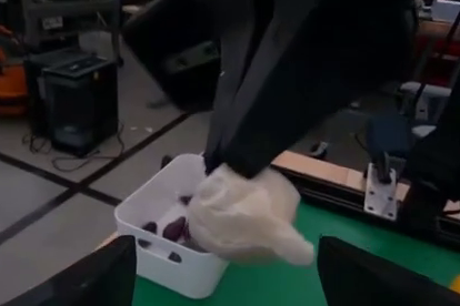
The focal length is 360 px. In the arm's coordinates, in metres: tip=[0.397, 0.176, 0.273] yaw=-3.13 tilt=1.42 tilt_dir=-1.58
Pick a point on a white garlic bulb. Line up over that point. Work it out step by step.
White garlic bulb: pixel (245, 216)
Spot straight below the gripper: (233, 255)
Gap right in the image ≈ 0.001 m
Gap up in the image ≈ 0.001 m
Image right, in the arm's axes = (cos(yaw), sin(yaw)) = (cos(-3.13), sin(-3.13)) = (-1.000, -0.012)
Image up, in the arm's axes = (-sin(yaw), cos(yaw)) = (0.012, -1.000)
Move = gap right × image right + gap up × image up = 0.001 × (-1.000, -0.012) + 0.001 × (0.012, -1.000) = (-0.001, -0.001) m
New position = tip + move = (0.397, 0.176) + (-0.001, -0.001) = (0.396, 0.175) m
Length of the move = √((-0.001)² + (-0.001)²) = 0.001 m
Already lined up (within 0.02 m)? 0.001 < 0.02, so yes
